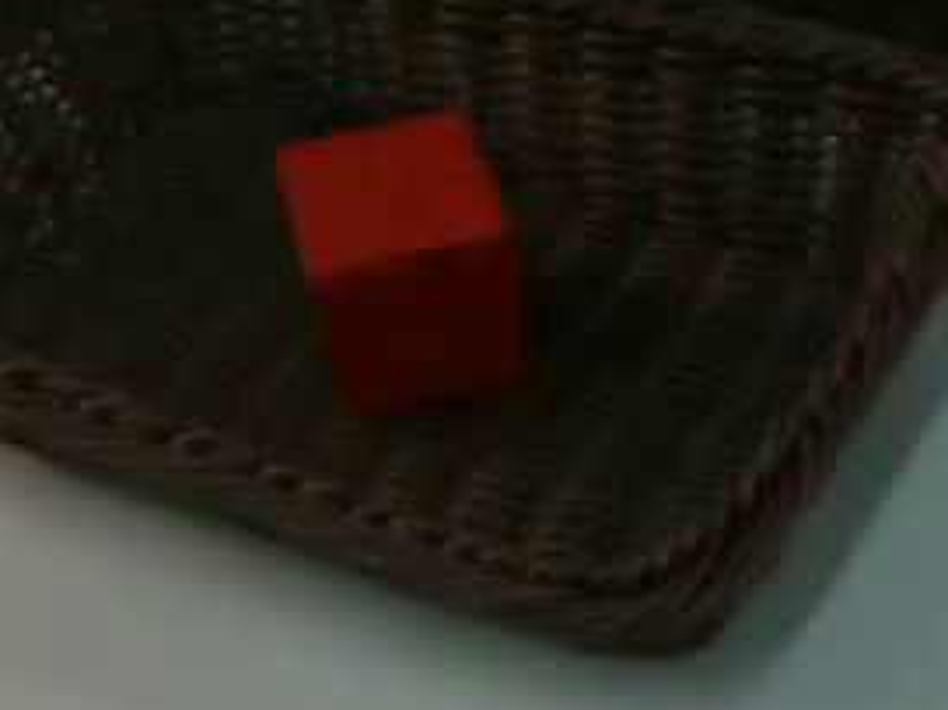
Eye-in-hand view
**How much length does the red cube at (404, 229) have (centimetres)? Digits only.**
6.8

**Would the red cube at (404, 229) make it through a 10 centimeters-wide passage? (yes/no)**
Yes.

